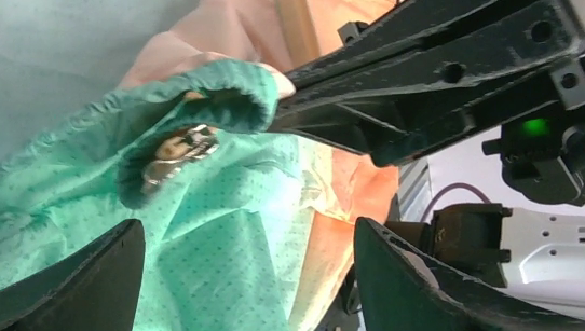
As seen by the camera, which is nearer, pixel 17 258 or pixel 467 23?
pixel 17 258

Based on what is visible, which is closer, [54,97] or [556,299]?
[54,97]

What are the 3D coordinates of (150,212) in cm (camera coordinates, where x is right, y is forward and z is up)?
(-7.1, 22.7, -2.4)

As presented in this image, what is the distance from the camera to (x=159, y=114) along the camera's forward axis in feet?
0.501

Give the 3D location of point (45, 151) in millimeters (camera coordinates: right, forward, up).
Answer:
(-81, 147, 5)

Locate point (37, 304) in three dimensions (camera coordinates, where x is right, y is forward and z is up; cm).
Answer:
(-4.5, 7.9, -2.5)

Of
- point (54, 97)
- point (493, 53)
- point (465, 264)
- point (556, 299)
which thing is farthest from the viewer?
point (556, 299)

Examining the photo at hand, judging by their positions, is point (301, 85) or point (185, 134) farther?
point (301, 85)

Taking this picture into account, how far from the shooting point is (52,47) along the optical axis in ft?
0.682

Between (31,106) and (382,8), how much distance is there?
495 mm

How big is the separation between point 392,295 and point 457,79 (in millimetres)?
107

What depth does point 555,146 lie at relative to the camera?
28.8 centimetres

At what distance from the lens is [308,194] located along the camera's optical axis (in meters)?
0.385

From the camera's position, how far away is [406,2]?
19.2cm

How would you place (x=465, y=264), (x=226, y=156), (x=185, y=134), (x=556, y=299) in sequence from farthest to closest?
(x=556, y=299) > (x=465, y=264) > (x=226, y=156) > (x=185, y=134)

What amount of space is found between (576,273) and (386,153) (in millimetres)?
305

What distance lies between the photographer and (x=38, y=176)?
152 mm

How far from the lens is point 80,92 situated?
0.723 ft

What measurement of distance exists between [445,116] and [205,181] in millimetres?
134

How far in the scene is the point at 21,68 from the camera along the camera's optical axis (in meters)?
0.192

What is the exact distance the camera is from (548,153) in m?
0.290

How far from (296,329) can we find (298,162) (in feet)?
0.420

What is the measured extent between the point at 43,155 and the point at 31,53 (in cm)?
7.6
